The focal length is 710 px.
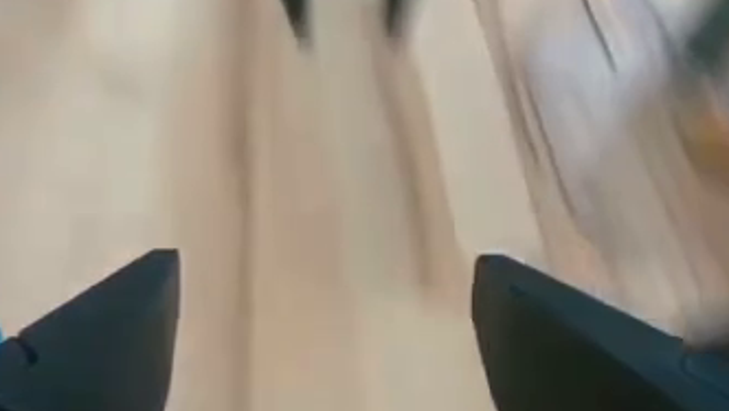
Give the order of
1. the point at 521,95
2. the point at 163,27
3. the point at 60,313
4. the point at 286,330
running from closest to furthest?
the point at 60,313 → the point at 286,330 → the point at 163,27 → the point at 521,95

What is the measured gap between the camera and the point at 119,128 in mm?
318

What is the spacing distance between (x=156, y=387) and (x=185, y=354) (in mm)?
183

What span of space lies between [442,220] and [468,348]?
0.061m

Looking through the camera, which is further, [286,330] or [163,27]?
[163,27]

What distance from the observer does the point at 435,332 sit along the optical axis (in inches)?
11.82

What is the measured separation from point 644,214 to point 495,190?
7.5 centimetres

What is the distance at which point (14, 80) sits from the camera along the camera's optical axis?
319 millimetres

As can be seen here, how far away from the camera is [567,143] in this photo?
0.382 m

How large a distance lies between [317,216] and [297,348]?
2.49 inches

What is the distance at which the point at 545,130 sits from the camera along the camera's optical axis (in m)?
0.384

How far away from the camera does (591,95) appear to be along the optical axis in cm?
40.9

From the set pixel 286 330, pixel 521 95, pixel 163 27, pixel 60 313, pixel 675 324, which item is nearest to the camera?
pixel 60 313

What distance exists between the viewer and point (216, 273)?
289mm

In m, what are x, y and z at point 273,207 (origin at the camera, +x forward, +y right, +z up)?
(0.315, -0.041, -0.001)

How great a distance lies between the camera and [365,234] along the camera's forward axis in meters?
0.319

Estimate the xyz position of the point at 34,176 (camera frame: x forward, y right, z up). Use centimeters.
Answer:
(29.3, -14.3, 1.2)

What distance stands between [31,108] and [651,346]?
303 millimetres

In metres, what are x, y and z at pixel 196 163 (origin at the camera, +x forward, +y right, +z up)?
(0.317, -0.077, 0.019)

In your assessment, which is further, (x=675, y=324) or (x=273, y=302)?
(x=675, y=324)

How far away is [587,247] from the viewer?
346 mm

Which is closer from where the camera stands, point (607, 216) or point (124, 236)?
point (124, 236)

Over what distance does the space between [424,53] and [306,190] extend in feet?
0.400
